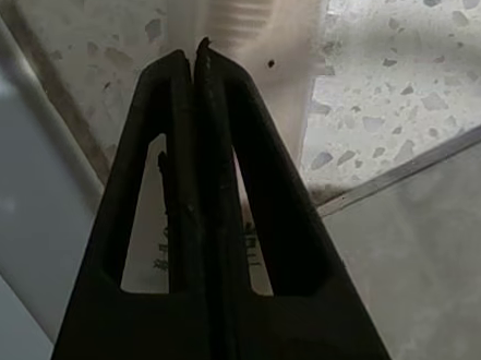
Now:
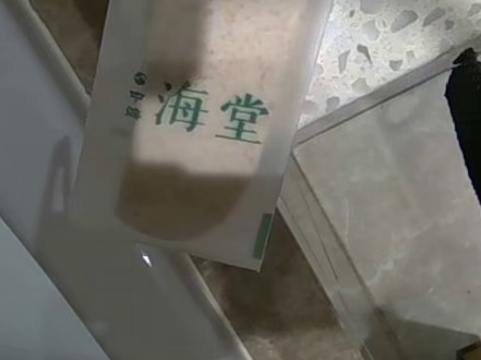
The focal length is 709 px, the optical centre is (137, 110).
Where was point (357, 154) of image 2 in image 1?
[377, 231]
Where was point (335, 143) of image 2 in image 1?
[355, 220]
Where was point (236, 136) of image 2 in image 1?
moved
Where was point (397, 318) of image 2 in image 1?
out of view
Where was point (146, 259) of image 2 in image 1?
hidden
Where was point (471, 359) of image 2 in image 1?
out of view
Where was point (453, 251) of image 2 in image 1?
[478, 332]
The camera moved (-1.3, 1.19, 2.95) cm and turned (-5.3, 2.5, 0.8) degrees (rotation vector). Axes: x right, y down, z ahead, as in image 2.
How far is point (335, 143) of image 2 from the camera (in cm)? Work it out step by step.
Match in image 1: (355, 220)
Lens distortion: small
Corrected for the turn = (355, 220) rotated by (5.3, -2.5, -0.8) degrees = (321, 150)
Parallax in x = 321 − 335 = -14 px
Pixels from centre = 321 − 137 = 184 px
Depth = (focal length × move right − pixels from centre × move ahead) ÷ parallax = (709 × (-1.3) − 184 × 2.95) ÷ (-14) = (-921.7 − 542.8) ÷ (-14) = -1464.5 ÷ (-14) = 104.6 cm
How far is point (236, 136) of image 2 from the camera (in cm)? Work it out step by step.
Match in image 1: it moved, so can't triangulate
Estimated depth ≈ 13.1 cm
